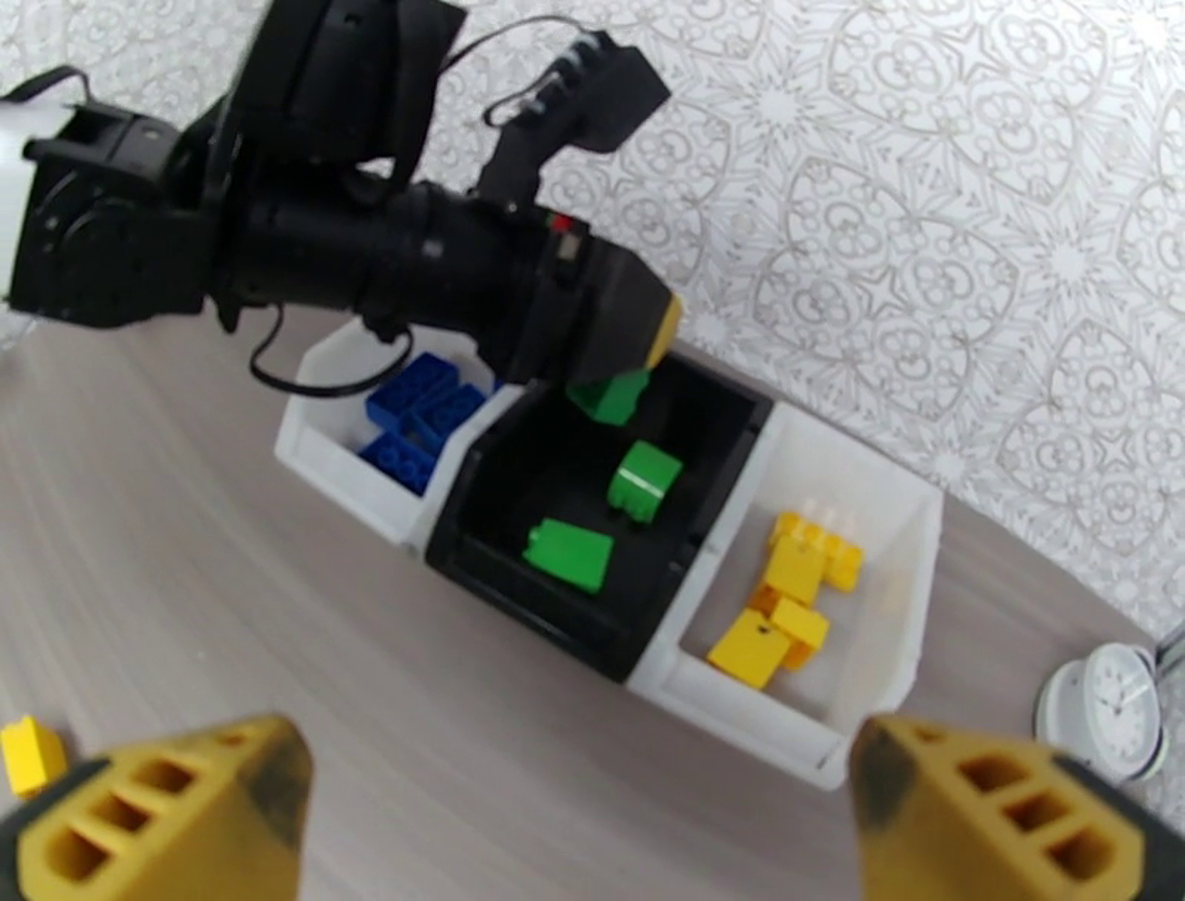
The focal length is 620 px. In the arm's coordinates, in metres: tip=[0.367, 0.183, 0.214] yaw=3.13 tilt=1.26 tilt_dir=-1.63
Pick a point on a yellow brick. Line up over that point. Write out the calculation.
Yellow brick: at (750, 652)
Going straight down, the gripper lands at: (537, 872)
Offset right in the image ≈ 0.102 m
Offset up in the image ≈ 0.106 m
Image right, in the arm's axes = (cos(yaw), sin(yaw)) = (cos(3.13), sin(3.13)) = (-1.000, 0.012)
Image up, in the arm's axes = (-sin(yaw), cos(yaw)) = (-0.012, -1.000)
Move = offset right × image right + offset up × image up = 0.102 × (-1.000, 0.012) + 0.106 × (-0.012, -1.000) = (-0.103, -0.105) m
New position = tip + move = (0.367, 0.183) + (-0.103, -0.105) = (0.264, 0.078) m
Length of the move = √((-0.103)² + (-0.105)²) = 0.147 m
Lined up already (within 0.02 m)? 0.147 ≥ 0.02, so no
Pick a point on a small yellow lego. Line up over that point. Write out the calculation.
Small yellow lego: at (800, 624)
Going straight down, the gripper lands at: (537, 872)
Offset right in the image ≈ 0.134 m
Offset up in the image ≈ 0.123 m
Image right, in the arm's axes = (cos(yaw), sin(yaw)) = (cos(3.13), sin(3.13)) = (-1.000, 0.012)
Image up, in the arm's axes = (-sin(yaw), cos(yaw)) = (-0.012, -1.000)
Move = offset right × image right + offset up × image up = 0.134 × (-1.000, 0.012) + 0.123 × (-0.012, -1.000) = (-0.135, -0.121) m
New position = tip + move = (0.367, 0.183) + (-0.135, -0.121) = (0.232, 0.062) m
Length of the move = √((-0.135)² + (-0.121)²) = 0.181 m
Lined up already (within 0.02 m)? 0.181 ≥ 0.02, so no
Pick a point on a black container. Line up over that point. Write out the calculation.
Black container: at (545, 461)
Going straight down, the gripper lands at: (537, 872)
Offset right in the image ≈ -0.005 m
Offset up in the image ≈ 0.237 m
Image right, in the arm's axes = (cos(yaw), sin(yaw)) = (cos(3.13), sin(3.13)) = (-1.000, 0.012)
Image up, in the arm's axes = (-sin(yaw), cos(yaw)) = (-0.012, -1.000)
Move = offset right × image right + offset up × image up = -0.005 × (-1.000, 0.012) + 0.237 × (-0.012, -1.000) = (0.002, -0.237) m
New position = tip + move = (0.367, 0.183) + (0.002, -0.237) = (0.369, -0.054) m
Length of the move = √(0.002² + (-0.237)²) = 0.237 m
Lined up already (within 0.02 m)? 0.237 ≥ 0.02, so no
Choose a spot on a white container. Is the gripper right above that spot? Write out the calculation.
White container: at (800, 723)
Going straight down, the gripper lands at: (537, 872)
Offset right in the image ≈ 0.119 m
Offset up in the image ≈ 0.063 m
Image right, in the arm's axes = (cos(yaw), sin(yaw)) = (cos(3.13), sin(3.13)) = (-1.000, 0.012)
Image up, in the arm's axes = (-sin(yaw), cos(yaw)) = (-0.012, -1.000)
Move = offset right × image right + offset up × image up = 0.119 × (-1.000, 0.012) + 0.063 × (-0.012, -1.000) = (-0.120, -0.062) m
New position = tip + move = (0.367, 0.183) + (-0.120, -0.062) = (0.247, 0.121) m
Length of the move = √((-0.120)² + (-0.062)²) = 0.135 m
Lined up (within 0.02 m)? 0.135 ≥ 0.02, so no
